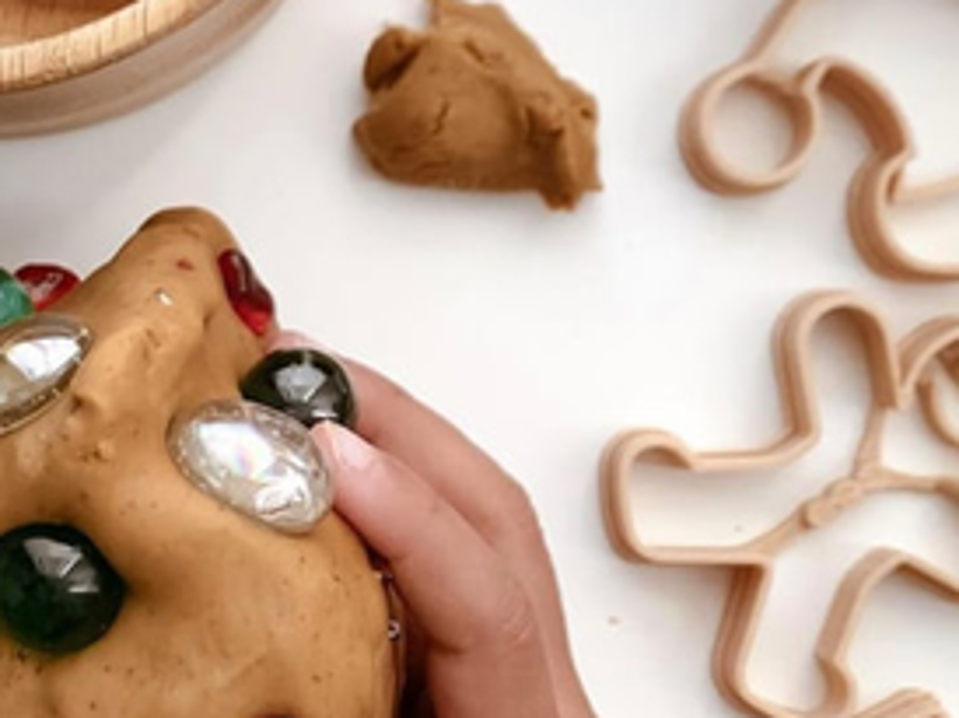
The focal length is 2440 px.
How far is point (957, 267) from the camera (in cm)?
37.1
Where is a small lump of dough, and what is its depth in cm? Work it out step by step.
Pixel: (477, 110)
Opposite edges: (365, 61), (596, 159)
Apparent span = √((596 − 365)² + (159 − 61)²) = 251 px
Physical span ≈ 3.7 cm
Depth = focal length × physical span / apparent span = 2440 × 3.7 / 251 = 36.0 cm
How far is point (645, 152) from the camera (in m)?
0.377
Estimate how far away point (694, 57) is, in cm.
37.7
